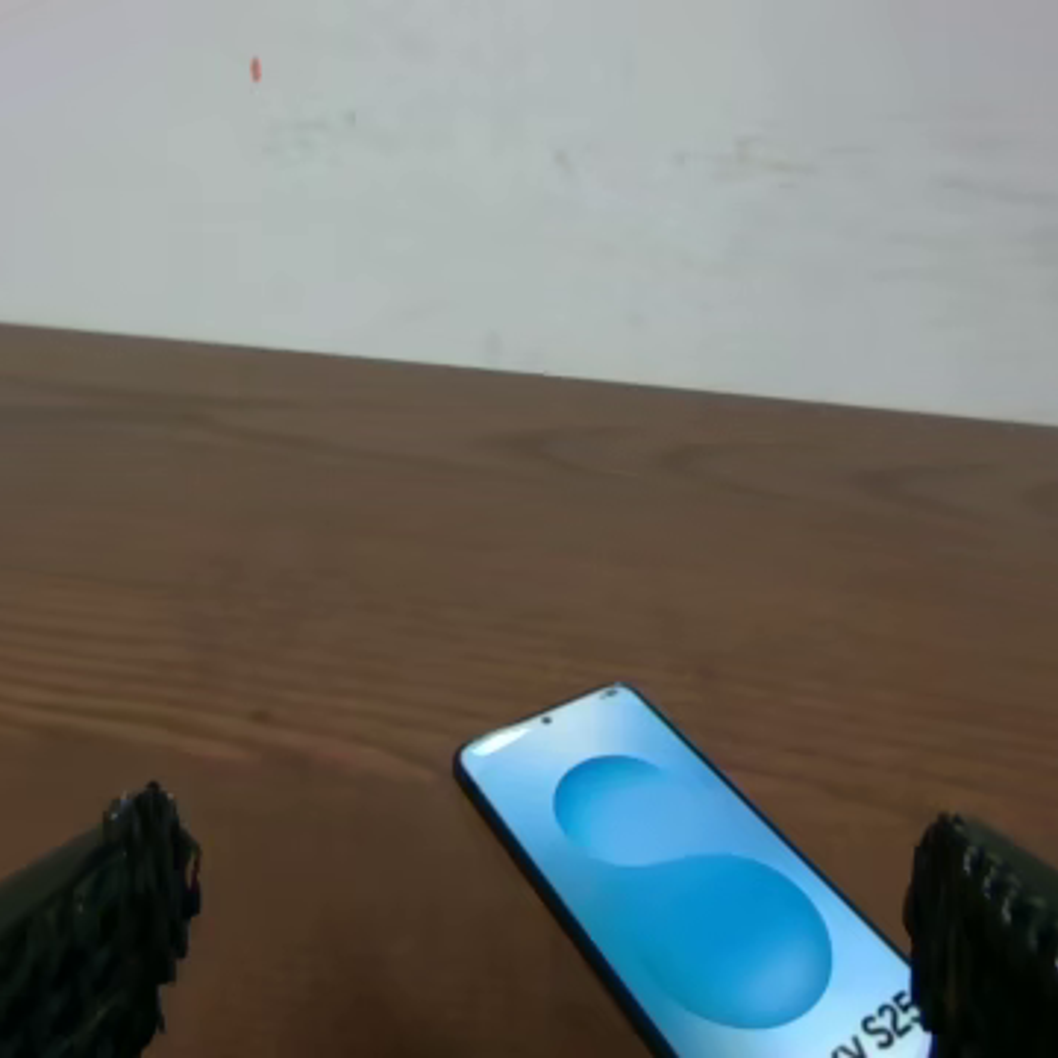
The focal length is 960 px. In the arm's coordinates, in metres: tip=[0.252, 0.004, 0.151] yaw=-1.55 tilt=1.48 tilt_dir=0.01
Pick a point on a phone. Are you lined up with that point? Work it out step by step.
Phone: pixel (750, 971)
Where the gripper would land if lowered straight down: below the picture
Gap right in the picture ~ 0.068 m
Gap up in the picture ~ 0.095 m
Picture right, in the arm's axes = (cos(yaw), sin(yaw)) = (cos(-1.55), sin(-1.55)) = (0.021, -1.000)
Picture up, in the arm's axes = (-sin(yaw), cos(yaw)) = (1.000, 0.021)
Move = gap right * picture right + gap up * picture up = 0.068 * (0.021, -1.000) + 0.095 * (1.000, 0.021) = (0.096, -0.066) m
New position = tip + move = (0.252, 0.004) + (0.096, -0.066) = (0.348, -0.062) m
Distance to move = sqrt(0.096**2 + (-0.066)**2) = 0.116 m
Lined up (within 0.02 m)? 0.116 >= 0.02, so no
